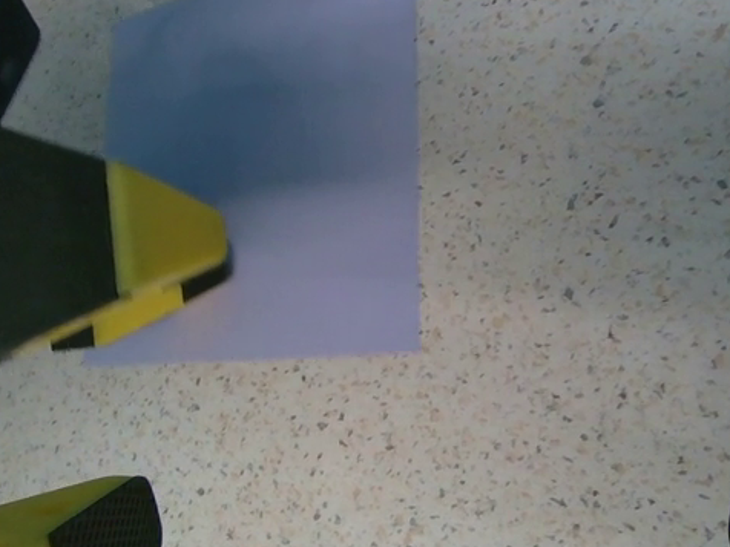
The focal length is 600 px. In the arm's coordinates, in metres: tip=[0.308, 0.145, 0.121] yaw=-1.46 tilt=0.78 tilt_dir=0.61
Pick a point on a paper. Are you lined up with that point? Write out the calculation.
Paper: pixel (266, 86)
Going straight down, the gripper lands at: (594, 454)
Offset right in the picture ~ -0.143 m
Offset up in the picture ~ 0.164 m
Picture right, in the arm's axes = (cos(yaw), sin(yaw)) = (cos(-1.46), sin(-1.46)) = (0.111, -0.994)
Picture up, in the arm's axes = (-sin(yaw), cos(yaw)) = (0.994, 0.111)
Move = offset right * picture right + offset up * picture up = -0.143 * (0.111, -0.994) + 0.164 * (0.994, 0.111) = (0.147, 0.160) m
Goal = tip + move = (0.308, 0.145) + (0.147, 0.160) = (0.455, 0.305) m
Distance to move = sqrt(0.147**2 + 0.160**2) = 0.217 m
Lined up (within 0.02 m)? 0.217 >= 0.02, so no
